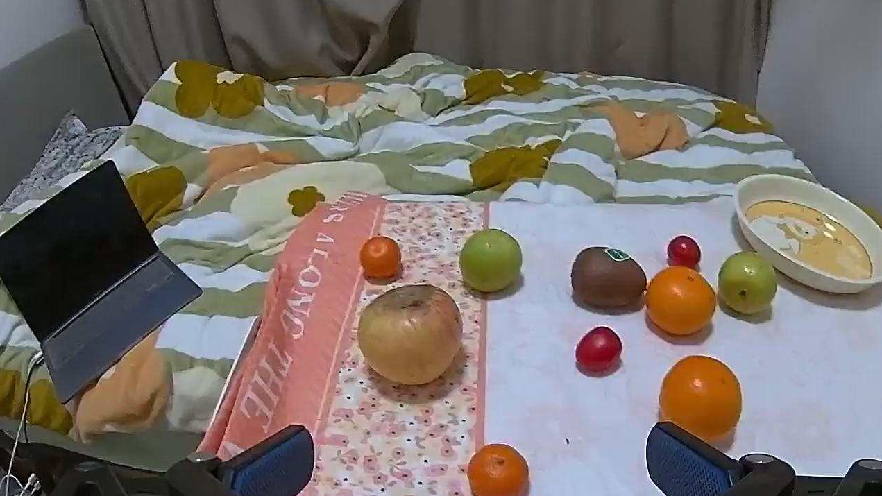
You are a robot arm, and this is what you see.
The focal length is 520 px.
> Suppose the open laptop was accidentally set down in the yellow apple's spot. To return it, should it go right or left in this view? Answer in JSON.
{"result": "left"}
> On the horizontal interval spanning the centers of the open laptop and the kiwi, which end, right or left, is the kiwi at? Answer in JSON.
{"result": "right"}
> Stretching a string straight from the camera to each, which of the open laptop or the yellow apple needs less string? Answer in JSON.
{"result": "the yellow apple"}
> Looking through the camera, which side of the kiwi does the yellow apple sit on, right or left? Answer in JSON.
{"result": "left"}
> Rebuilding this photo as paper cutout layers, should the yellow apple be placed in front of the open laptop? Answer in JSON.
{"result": "yes"}
